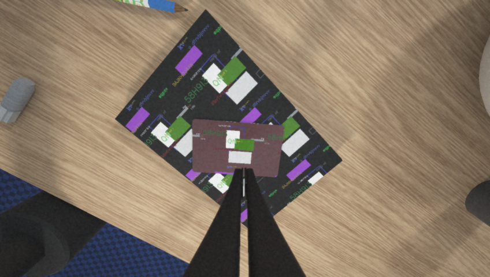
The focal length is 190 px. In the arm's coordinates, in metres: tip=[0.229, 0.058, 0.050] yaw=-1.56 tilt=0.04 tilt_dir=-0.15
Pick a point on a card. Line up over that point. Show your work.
Card: at (236, 147)
Where the gripper would land: (243, 160)
Error right in the image ≈ -0.007 m
Error up in the image ≈ 0.013 m
Image right, in the arm's axes = (cos(yaw), sin(yaw)) = (cos(-1.56), sin(-1.56)) = (0.011, -1.000)
Image up, in the arm's axes = (-sin(yaw), cos(yaw)) = (1.000, 0.011)
Move = error right * image right + error up * image up = -0.007 * (0.011, -1.000) + 0.013 * (1.000, 0.011) = (0.013, 0.007) m
Goal = tip + move = (0.229, 0.058) + (0.013, 0.007) = (0.242, 0.065) m
Length of the move = sqrt(0.013^2 + 0.007^2) = 0.015 m
Lined up before moving (within 0.02 m)? 0.015 < 0.02, so yes
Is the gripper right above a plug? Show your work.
Plug: at (15, 99)
Where the gripper would land: (243, 160)
Error right in the image ≈ -0.205 m
Error up in the image ≈ 0.059 m
Image right, in the arm's axes = (cos(yaw), sin(yaw)) = (cos(-1.56), sin(-1.56)) = (0.011, -1.000)
Image up, in the arm's axes = (-sin(yaw), cos(yaw)) = (1.000, 0.011)
Move = error right * image right + error up * image up = -0.205 * (0.011, -1.000) + 0.059 * (1.000, 0.011) = (0.057, 0.206) m
Goal = tip + move = (0.229, 0.058) + (0.057, 0.206) = (0.286, 0.264) m
Length of the move = sqrt(0.057^2 + 0.206^2) = 0.214 m
Lined up (within 0.02 m)? 0.214 >= 0.02, so no
